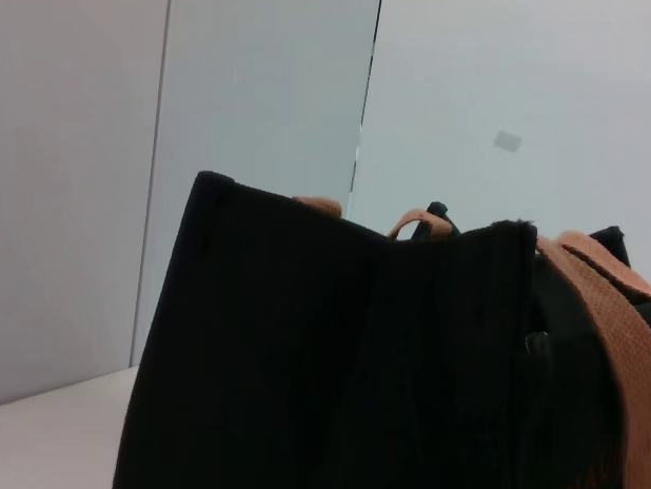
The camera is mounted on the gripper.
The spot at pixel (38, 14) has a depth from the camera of 0.458m.
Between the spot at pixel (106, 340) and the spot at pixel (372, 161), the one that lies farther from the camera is the spot at pixel (372, 161).
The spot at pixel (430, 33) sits 0.865m from the camera.
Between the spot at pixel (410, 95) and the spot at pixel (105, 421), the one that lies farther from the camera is the spot at pixel (410, 95).
